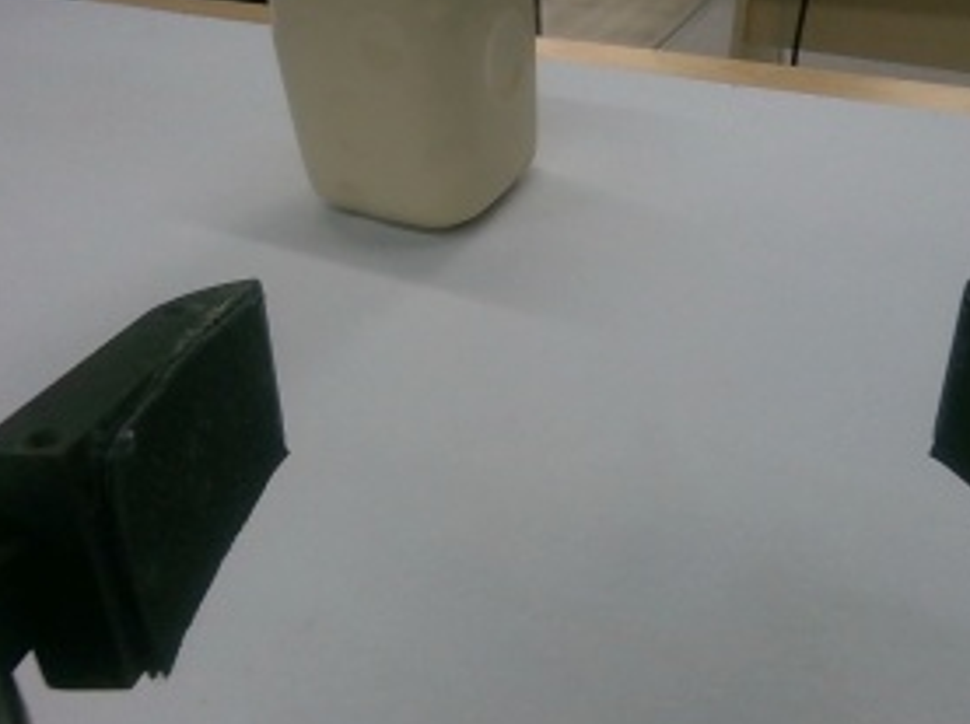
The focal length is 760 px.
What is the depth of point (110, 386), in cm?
6.9
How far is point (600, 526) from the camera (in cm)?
19.3
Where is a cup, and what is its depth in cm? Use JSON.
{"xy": [400, 68], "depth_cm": 26.0}
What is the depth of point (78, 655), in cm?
6.6
